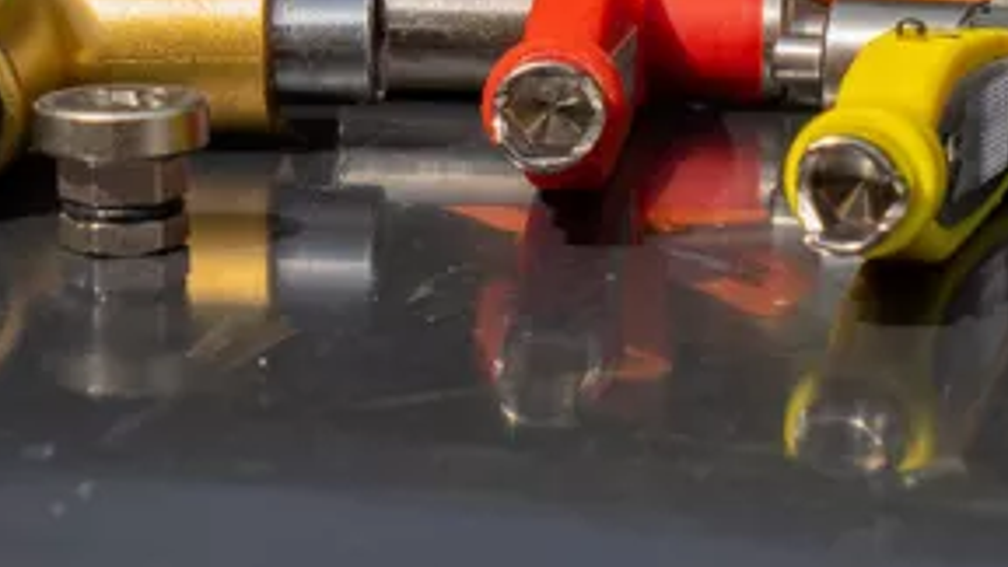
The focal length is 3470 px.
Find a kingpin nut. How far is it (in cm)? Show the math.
Position in the image: (120, 162)
Endpoints: (120, 253), (124, 85)
Size in pixels = sqrt((124 - 120)**2 + (253 - 85)**2) = 168 px
Actual size ~ 2.1 cm
Distance from the camera = focal length * actual size / size in pixels = 3470 * 2.1 / 168 = 43.4 cm
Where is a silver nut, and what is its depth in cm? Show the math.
Position in the image: (120, 124)
Endpoints: (33, 127), (208, 120)
Size in pixels = sqrt((208 - 33)**2 + (127 - 120)**2) = 175 px
Actual size ~ 2.2 cm
Distance from the camera = focal length * actual size / size in pixels = 3470 * 2.2 / 175 = 43.6 cm
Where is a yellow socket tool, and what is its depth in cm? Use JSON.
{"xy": [911, 145], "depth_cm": 41.4}
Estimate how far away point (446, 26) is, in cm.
51.4
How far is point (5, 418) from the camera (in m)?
0.387
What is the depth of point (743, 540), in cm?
36.0
